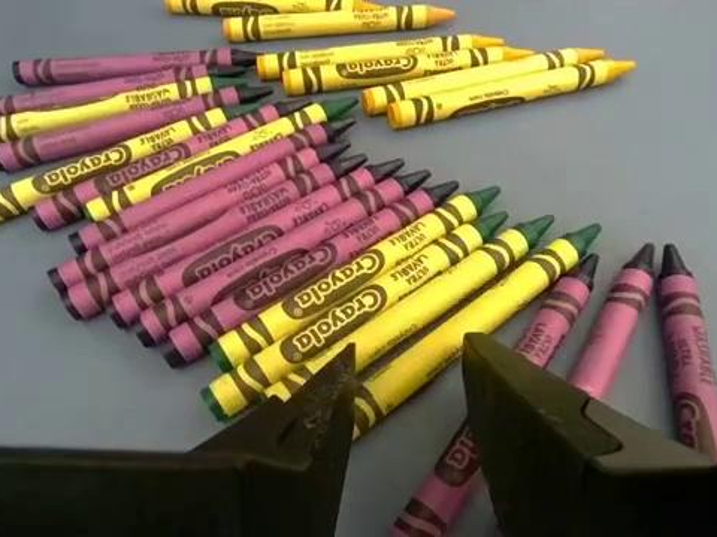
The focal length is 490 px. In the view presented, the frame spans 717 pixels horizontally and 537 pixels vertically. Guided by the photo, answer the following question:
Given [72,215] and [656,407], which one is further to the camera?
[72,215]

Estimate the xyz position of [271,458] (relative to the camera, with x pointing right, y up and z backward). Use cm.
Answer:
(-1.0, -2.2, -5.6)

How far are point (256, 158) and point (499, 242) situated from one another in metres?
0.075

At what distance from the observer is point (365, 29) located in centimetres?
18.9

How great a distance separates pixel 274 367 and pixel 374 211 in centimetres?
5.3

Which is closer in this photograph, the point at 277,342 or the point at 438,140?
the point at 277,342

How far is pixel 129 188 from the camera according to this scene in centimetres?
14.0

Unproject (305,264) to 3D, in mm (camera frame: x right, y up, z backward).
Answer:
(-14, 1, -125)

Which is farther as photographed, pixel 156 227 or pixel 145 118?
pixel 145 118

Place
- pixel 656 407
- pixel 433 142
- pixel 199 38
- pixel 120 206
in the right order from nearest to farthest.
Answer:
1. pixel 656 407
2. pixel 120 206
3. pixel 433 142
4. pixel 199 38

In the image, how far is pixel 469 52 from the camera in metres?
0.174

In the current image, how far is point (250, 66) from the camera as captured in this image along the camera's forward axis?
17.9 centimetres

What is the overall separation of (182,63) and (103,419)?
4.92 inches

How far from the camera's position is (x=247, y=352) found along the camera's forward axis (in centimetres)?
11.2

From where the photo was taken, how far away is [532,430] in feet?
0.231

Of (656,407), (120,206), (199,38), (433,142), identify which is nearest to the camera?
(656,407)

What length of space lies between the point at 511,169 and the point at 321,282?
0.242 feet

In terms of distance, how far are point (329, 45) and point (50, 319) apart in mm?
138

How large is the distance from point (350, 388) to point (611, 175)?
0.115 metres

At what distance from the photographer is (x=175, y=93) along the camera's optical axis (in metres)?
0.164

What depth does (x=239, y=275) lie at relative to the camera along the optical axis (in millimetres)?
123

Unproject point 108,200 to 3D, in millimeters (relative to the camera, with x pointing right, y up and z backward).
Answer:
(-72, 20, -138)

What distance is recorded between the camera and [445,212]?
0.134 m
